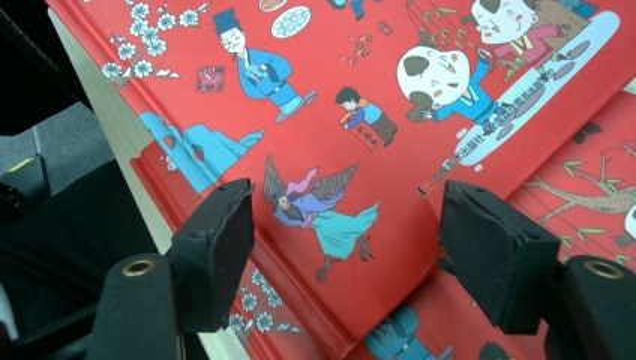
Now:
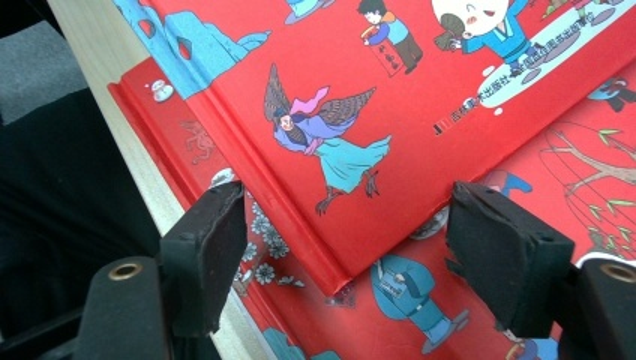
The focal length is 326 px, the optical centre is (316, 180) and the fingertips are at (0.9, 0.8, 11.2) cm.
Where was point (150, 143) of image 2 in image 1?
[165, 207]
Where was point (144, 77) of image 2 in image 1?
[160, 150]
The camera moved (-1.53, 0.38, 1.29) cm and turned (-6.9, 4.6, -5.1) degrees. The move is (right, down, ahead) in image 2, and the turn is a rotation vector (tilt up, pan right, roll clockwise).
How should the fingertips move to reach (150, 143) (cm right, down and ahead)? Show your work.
In image 1: (165, 207)
Lens distortion: small
Without the rotation = (165, 207) rotated by (6.9, -4.6, 5.1) degrees = (132, 153)
Shift in x = 132 - 150 = -18 px
Pixels from centre = 132 - 316 = -184 px
Depth = (focal length × move right - pixels from centre × move ahead) / shift = (326 × (-1.53) - (-184) × 1.29) / (-18) = (-498.78 - (-237.36)) / (-18) = -261.42 / (-18) = 14.5 cm
Right of the camera = (x - centre x) × depth / focal length = (150 - 316) × 14.5 / 326 = -7.4 cm
Down from the camera = (y - centre y) × depth / focal length = (143 - 180) × 14.5 / 326 = -1.6 cm
Offset = (right, down, depth) - fingertips = (-7.4, -1.6, 14.5) - (0.9, 0.8, 11.2) = (-8.3, -2.4, 3.3) cm
Between the fingers? no
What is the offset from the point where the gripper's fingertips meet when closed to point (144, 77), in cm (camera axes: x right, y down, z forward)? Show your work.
In image 1: (160, 150)
Lens distortion: small
Without the rotation = (160, 150) rotated by (6.9, -4.6, 5.1) degrees = (128, 92)
Shift in x = 128 - 144 = -16 px
Pixels from centre = 128 - 316 = -188 px
Depth = (focal length × move right - pixels from centre × move ahead) / shift = (326 × (-1.53) - (-188) × 1.29) / (-16) = (-498.78 - (-242.52)) / (-16) = -256.26 / (-16) = 16.0 cm
Right of the camera = (x - centre x) × depth / focal length = (144 - 316) × 16.0 / 326 = -8.4 cm
Down from the camera = (y - centre y) × depth / focal length = (77 - 180) × 16.0 / 326 = -5.1 cm
Offset = (right, down, depth) - fingertips = (-8.4, -5.1, 16.0) - (0.9, 0.8, 11.2) = (-9.3, -5.9, 4.8) cm
Between the fingers? no
